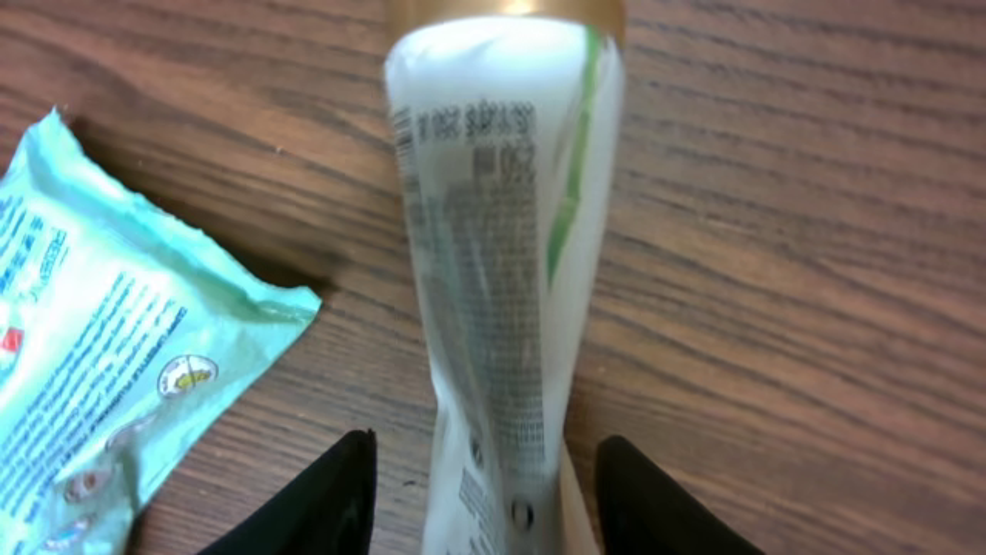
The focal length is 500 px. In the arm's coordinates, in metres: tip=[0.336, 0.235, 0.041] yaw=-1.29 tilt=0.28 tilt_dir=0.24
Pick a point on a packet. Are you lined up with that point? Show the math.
Packet: pixel (145, 329)
Spot straight below the gripper: (486, 370)
Gap right in the picture ~ -0.081 m
Gap up in the picture ~ 0.017 m
Picture right, in the arm's axes = (cos(yaw), sin(yaw)) = (cos(-1.29), sin(-1.29)) = (0.277, -0.961)
Picture up, in the arm's axes = (-sin(yaw), cos(yaw)) = (0.961, 0.277)
Move = gap right * picture right + gap up * picture up = -0.081 * (0.277, -0.961) + 0.017 * (0.961, 0.277) = (-0.006, 0.083) m
Goal = tip + move = (0.336, 0.235) + (-0.006, 0.083) = (0.330, 0.318) m
Length of the move = sqrt((-0.006)**2 + 0.083**2) = 0.083 m
Lined up (within 0.02 m)? 0.083 >= 0.02, so no
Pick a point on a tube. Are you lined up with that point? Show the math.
Tube: pixel (504, 68)
Spot straight below the gripper: (486, 370)
Gap right in the picture ~ 0.002 m
Gap up in the picture ~ 0.072 m
Picture right, in the arm's axes = (cos(yaw), sin(yaw)) = (cos(-1.29), sin(-1.29)) = (0.277, -0.961)
Picture up, in the arm's axes = (-sin(yaw), cos(yaw)) = (0.961, 0.277)
Move = gap right * picture right + gap up * picture up = 0.002 * (0.277, -0.961) + 0.072 * (0.961, 0.277) = (0.070, 0.018) m
Goal = tip + move = (0.336, 0.235) + (0.070, 0.018) = (0.406, 0.253) m
Length of the move = sqrt(0.070**2 + 0.018**2) = 0.072 m
Lined up (within 0.02 m)? 0.072 >= 0.02, so no
